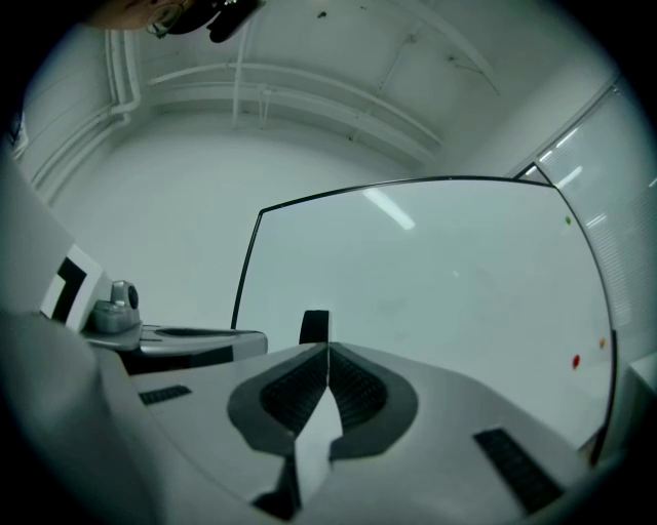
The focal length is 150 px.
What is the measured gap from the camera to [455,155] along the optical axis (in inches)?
53.55

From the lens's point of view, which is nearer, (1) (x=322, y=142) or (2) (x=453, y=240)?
(2) (x=453, y=240)

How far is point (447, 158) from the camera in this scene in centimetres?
147.4

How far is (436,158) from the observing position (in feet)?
5.32

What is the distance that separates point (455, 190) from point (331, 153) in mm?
1422

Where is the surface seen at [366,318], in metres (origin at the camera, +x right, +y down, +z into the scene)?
(0.071, 0.104, 0.281)

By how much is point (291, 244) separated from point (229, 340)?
340 millimetres

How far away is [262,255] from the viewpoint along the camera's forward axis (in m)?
0.42

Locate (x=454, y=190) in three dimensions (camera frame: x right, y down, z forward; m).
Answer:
(0.340, -0.202, 0.332)

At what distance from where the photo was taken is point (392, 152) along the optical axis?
1783 mm

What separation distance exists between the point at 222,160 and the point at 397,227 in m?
1.28

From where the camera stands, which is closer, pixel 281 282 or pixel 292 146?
pixel 281 282

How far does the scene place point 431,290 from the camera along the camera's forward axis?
264 millimetres

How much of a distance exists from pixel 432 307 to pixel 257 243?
480 millimetres

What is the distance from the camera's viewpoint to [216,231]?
0.71m

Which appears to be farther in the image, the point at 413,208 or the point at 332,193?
the point at 332,193

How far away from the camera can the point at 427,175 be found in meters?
1.81

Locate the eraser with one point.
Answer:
(315, 327)
